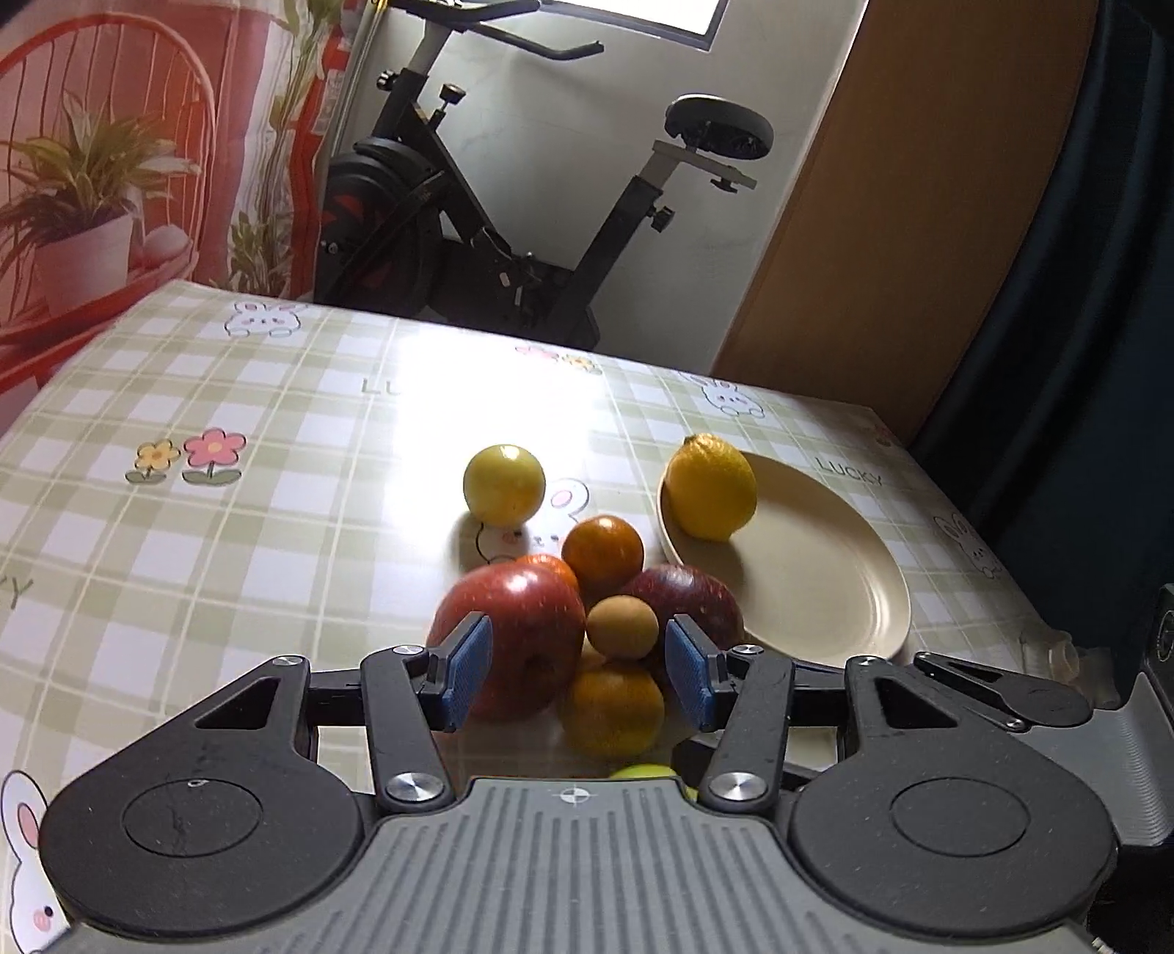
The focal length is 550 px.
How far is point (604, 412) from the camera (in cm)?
44.2
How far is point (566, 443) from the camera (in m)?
0.39
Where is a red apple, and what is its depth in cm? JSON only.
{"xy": [513, 630], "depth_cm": 19.0}
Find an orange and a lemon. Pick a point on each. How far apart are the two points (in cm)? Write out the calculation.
Orange: pixel (613, 708), depth ≈ 20.0 cm
Lemon: pixel (709, 486), depth ≈ 32.2 cm
Offset in the image plane ≈ 10.9 cm
Depth offset = 32.2 - 20.0 = 12.2 cm
Straight-line distance = sqrt(offset in the image plane^2 + depth offset^2) = sqrt(10.9^2 + 12.2^2) = 16.4 cm
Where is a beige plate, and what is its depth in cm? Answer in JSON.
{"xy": [829, 579], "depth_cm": 34.8}
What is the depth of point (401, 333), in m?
0.45
